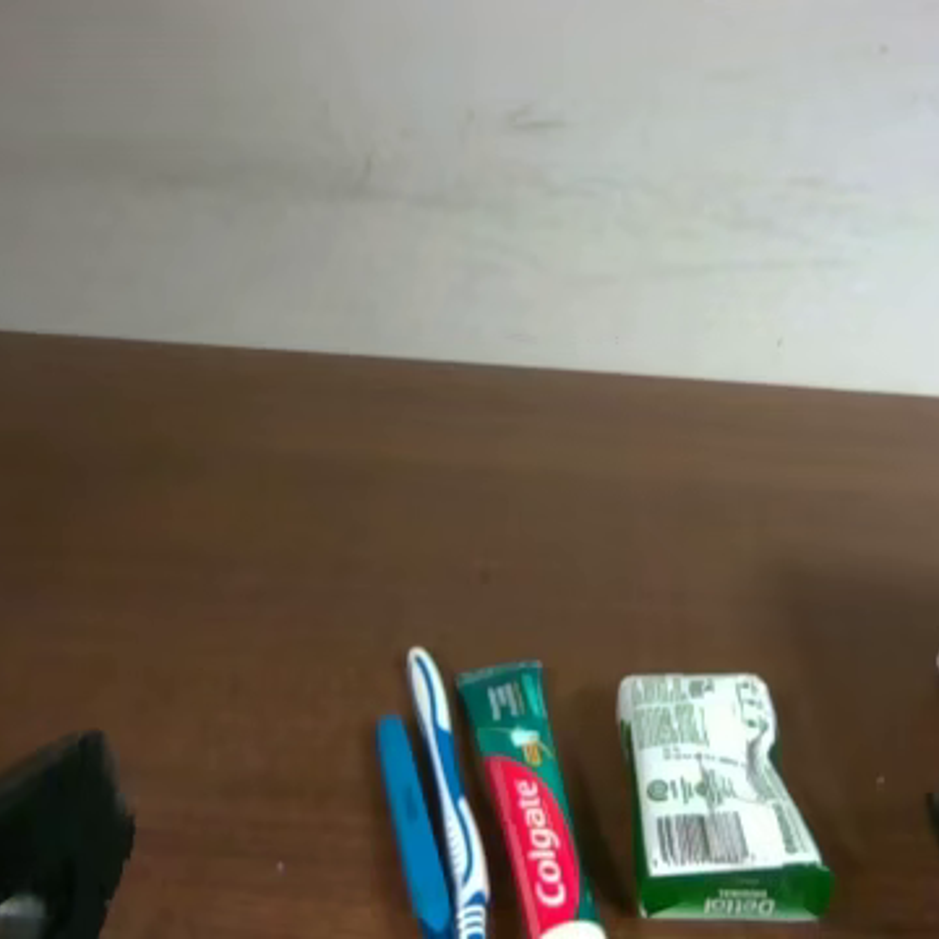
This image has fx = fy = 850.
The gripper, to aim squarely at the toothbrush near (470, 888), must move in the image down.
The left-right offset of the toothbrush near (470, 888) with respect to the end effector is 2 centimetres left.
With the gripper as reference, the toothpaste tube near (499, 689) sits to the left.
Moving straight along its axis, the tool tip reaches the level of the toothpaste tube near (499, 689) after 19 centimetres.
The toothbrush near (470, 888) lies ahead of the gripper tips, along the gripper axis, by 10 centimetres.
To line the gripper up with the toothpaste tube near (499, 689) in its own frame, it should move 2 centimetres left and 15 centimetres down.
